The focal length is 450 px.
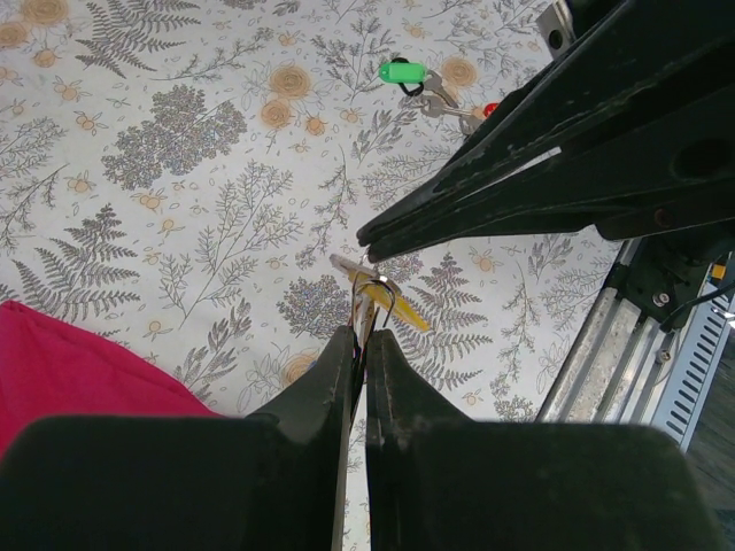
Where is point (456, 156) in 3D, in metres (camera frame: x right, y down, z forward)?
(0.022, -0.033, 0.116)

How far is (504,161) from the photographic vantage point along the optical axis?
104mm

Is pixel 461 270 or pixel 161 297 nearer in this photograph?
pixel 161 297

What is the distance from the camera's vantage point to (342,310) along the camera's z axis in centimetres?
38.2

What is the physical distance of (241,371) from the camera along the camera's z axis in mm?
354

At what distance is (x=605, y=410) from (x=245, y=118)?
426mm

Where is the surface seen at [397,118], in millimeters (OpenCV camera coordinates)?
(28, -164, 449)

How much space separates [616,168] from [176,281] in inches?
13.55

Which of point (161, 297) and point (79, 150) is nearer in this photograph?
point (161, 297)

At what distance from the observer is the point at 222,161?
403mm

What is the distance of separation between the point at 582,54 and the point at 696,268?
45.8 cm

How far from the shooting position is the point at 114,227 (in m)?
0.369

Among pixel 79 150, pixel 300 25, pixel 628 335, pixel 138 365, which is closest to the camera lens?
pixel 138 365

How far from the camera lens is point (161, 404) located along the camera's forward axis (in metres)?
0.323

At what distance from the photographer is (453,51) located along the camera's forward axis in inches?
19.20

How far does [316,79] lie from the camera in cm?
44.6

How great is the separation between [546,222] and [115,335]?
33.1cm

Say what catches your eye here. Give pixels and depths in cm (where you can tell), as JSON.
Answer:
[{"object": "yellow-tagged key", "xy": [399, 311]}, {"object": "keyring", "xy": [376, 288]}, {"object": "green-tagged key", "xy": [402, 71], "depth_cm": 45.8}]
